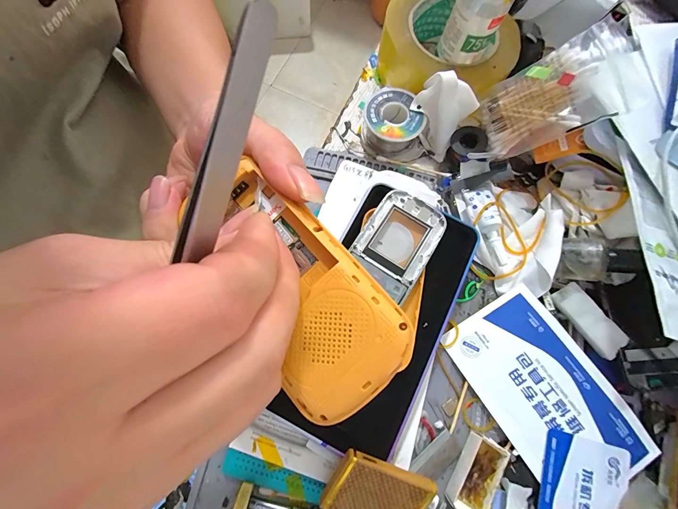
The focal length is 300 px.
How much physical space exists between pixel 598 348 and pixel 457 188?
162 mm

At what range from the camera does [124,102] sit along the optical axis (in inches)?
11.33

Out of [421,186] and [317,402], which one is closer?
[317,402]

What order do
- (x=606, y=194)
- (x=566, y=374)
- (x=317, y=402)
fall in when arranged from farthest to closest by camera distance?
(x=606, y=194) > (x=566, y=374) > (x=317, y=402)

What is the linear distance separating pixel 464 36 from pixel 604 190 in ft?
0.55

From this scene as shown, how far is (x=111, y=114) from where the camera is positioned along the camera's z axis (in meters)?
0.27

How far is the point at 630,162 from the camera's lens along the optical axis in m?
0.22

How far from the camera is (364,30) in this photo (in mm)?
1320

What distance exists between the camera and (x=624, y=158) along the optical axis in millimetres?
220

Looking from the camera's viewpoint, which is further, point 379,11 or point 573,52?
point 379,11

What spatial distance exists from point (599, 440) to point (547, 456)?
0.04 metres

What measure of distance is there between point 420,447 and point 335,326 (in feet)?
0.53

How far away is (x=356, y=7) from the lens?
132.2 centimetres

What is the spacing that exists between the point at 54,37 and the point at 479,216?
12.83 inches

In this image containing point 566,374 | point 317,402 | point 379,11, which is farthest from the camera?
point 379,11

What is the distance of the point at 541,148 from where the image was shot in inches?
9.99

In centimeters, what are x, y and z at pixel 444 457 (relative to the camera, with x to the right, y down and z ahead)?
(7.4, 14.1, 20.7)

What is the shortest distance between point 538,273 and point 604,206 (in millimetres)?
79

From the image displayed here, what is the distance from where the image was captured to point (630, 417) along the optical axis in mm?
207

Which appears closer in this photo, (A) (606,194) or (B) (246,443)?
(B) (246,443)

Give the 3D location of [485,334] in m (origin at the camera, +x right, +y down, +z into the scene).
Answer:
(0.113, 0.062, 0.229)

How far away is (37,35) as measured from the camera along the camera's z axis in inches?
7.26

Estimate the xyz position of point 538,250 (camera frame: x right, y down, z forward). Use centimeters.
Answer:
(16.1, -0.3, 23.9)
